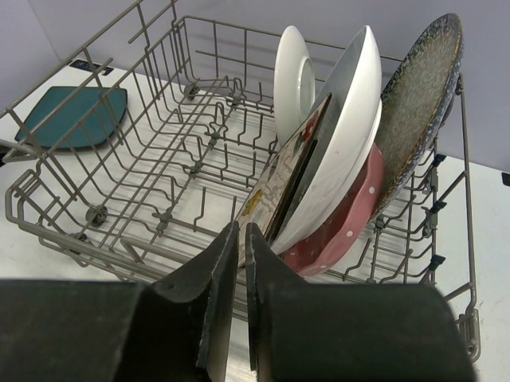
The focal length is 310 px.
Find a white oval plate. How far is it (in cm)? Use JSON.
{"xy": [339, 157], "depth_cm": 20.3}
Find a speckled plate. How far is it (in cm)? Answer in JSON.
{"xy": [417, 95], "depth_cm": 35.9}
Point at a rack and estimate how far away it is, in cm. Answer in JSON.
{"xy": [133, 204], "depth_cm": 50.7}
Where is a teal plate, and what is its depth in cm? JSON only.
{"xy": [59, 123], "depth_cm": 61.1}
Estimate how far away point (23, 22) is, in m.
0.680
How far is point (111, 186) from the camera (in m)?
0.543
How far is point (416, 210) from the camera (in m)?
0.500
